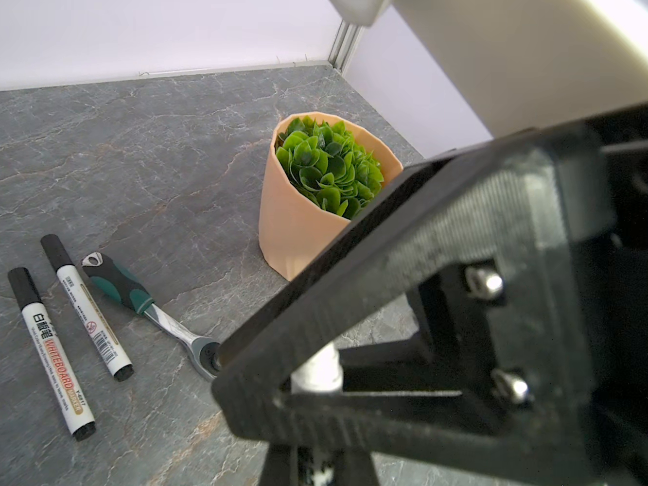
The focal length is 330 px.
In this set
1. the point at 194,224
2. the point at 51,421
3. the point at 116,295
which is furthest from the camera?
the point at 194,224

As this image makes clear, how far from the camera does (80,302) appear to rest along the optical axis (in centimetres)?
25.0

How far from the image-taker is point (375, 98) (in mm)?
710

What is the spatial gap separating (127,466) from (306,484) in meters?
0.209

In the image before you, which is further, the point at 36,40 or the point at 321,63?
the point at 321,63

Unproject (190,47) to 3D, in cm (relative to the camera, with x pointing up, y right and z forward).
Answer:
(27.7, -20.3, 49.4)

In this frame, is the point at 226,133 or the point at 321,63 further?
the point at 321,63

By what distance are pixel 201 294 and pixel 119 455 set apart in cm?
13.0

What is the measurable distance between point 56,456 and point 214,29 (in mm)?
534

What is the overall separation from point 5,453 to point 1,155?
0.850 ft

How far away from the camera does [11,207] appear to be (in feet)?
0.932

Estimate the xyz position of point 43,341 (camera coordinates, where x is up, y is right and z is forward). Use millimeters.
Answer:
(-67, -205, 228)

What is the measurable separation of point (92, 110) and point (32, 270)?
21.3cm

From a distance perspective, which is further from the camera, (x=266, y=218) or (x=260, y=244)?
(x=260, y=244)

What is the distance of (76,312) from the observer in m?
0.256

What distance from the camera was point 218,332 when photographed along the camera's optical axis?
29.3 cm

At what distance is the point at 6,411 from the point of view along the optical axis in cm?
20.7

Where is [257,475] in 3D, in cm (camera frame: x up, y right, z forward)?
(-16.5, -5.1, 24.3)

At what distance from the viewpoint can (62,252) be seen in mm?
269

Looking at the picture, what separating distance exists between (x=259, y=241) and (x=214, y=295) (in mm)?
74

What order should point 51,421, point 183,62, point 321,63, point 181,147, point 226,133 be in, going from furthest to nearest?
point 321,63 > point 183,62 > point 226,133 > point 181,147 > point 51,421

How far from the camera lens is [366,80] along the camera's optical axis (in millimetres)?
716

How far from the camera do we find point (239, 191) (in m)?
0.400
